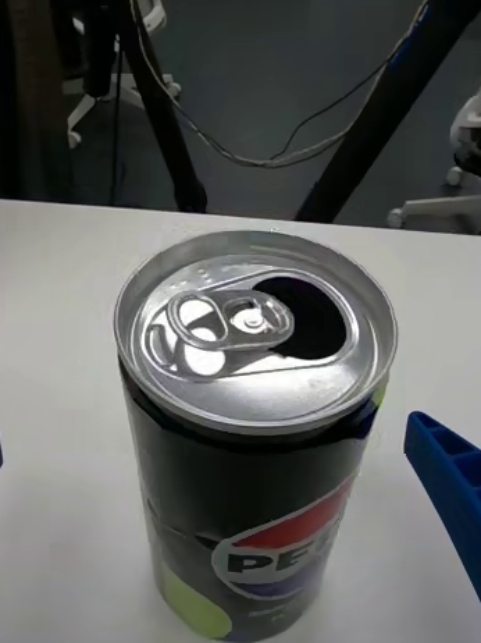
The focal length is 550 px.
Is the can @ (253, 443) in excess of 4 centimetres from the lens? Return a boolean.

True

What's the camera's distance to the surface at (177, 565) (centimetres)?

Roughly 13.0 centimetres.

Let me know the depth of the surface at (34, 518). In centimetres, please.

17.7 centimetres, roughly.

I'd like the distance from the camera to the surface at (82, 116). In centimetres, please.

It's about 226.9 centimetres away.

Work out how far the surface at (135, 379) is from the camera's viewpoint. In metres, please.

Estimated at 0.092 metres.

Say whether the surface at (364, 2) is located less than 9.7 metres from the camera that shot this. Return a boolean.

True

